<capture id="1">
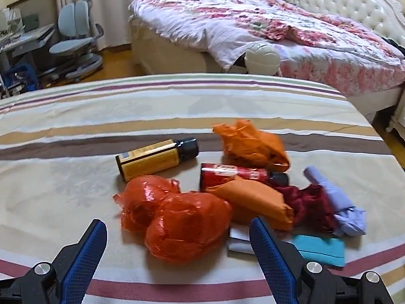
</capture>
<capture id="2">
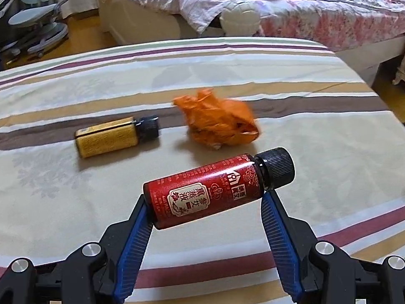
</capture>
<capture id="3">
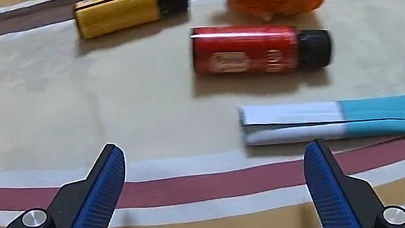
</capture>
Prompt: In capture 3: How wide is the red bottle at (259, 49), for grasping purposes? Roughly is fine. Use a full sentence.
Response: The estimated width of the red bottle at (259, 49) is 2cm.

